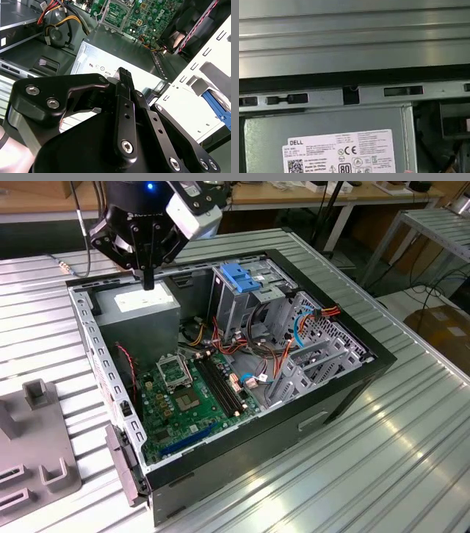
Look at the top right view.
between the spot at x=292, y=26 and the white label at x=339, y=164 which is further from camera Looks like the spot at x=292, y=26.
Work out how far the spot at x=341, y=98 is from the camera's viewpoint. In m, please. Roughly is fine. Somewhere near 0.21 meters.
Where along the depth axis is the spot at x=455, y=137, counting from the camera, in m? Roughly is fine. Roughly 0.23 meters.
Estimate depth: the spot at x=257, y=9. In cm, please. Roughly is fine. It's roughly 39 centimeters from the lens.
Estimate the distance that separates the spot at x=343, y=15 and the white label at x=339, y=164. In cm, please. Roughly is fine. My estimate is 23 centimeters.
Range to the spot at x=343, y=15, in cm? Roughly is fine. Looks like 40 centimeters.
